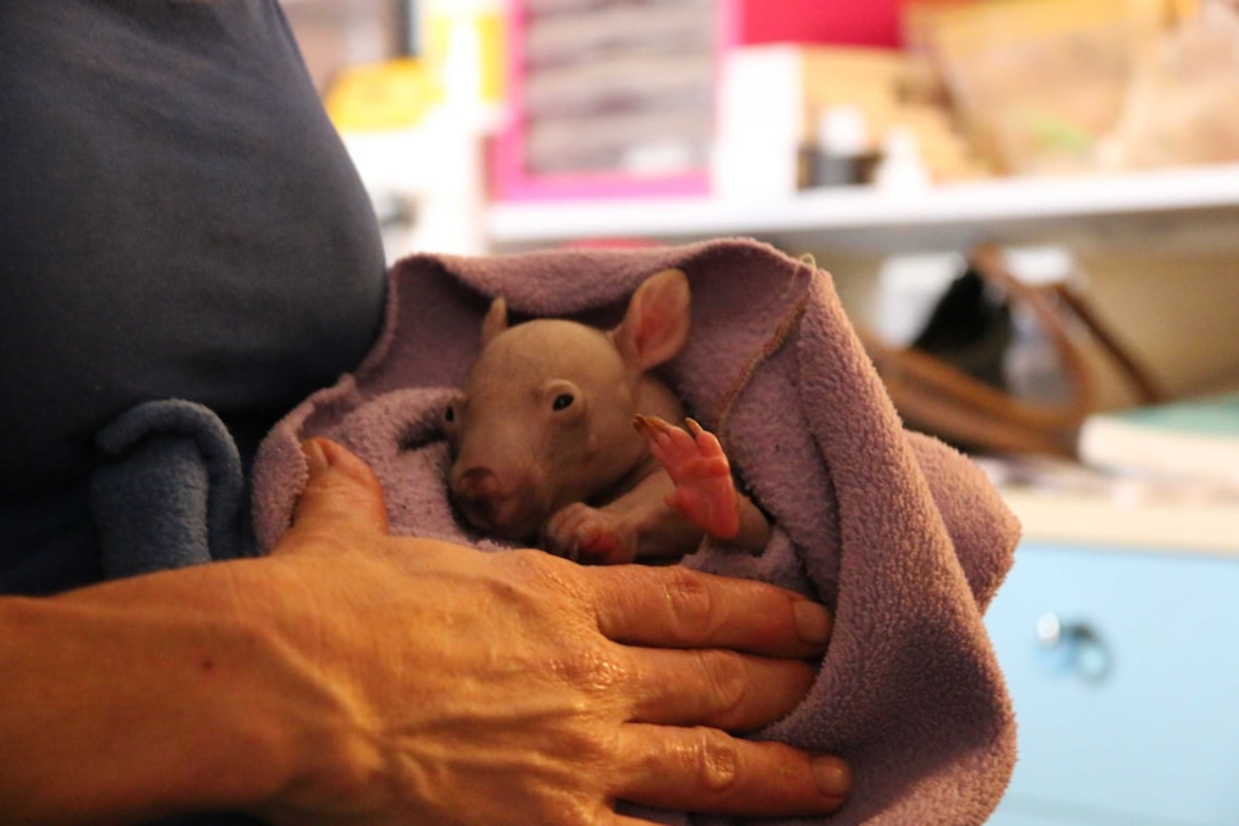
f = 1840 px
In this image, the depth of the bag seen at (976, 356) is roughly 1.28m.
